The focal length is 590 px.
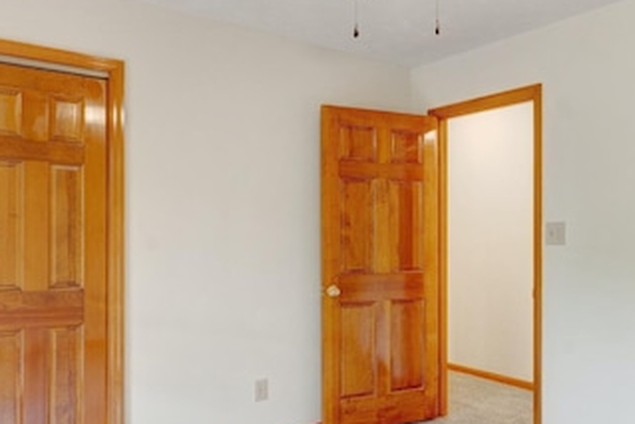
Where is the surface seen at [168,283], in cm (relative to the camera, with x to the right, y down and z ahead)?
(-78, 39, 333)

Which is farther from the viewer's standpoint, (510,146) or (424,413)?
(510,146)

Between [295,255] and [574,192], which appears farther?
[295,255]

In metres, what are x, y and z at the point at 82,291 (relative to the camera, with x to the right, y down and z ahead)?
(-1.15, 0.41, 3.15)

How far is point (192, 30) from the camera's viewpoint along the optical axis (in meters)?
3.46

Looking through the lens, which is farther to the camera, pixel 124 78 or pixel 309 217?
pixel 309 217

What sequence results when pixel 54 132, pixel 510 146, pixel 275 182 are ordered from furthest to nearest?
pixel 510 146 > pixel 275 182 > pixel 54 132

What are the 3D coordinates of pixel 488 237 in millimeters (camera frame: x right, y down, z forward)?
(1538, 236, 5123)

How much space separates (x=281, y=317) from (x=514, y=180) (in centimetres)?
243

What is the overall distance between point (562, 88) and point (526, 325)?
2.25 meters

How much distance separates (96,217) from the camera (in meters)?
3.19

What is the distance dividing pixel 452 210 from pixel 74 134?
3399mm

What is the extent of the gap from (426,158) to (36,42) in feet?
7.54

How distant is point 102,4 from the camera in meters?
3.22

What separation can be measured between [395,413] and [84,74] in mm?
2665

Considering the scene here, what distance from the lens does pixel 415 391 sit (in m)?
3.88

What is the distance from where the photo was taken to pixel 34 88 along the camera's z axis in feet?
10.1

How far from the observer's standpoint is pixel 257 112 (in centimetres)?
365

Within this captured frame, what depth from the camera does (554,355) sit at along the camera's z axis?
10.5 feet

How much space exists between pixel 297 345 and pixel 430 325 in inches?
36.6

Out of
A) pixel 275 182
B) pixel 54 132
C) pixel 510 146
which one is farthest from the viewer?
pixel 510 146

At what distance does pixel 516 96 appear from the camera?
349cm

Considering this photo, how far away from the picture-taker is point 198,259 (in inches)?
135
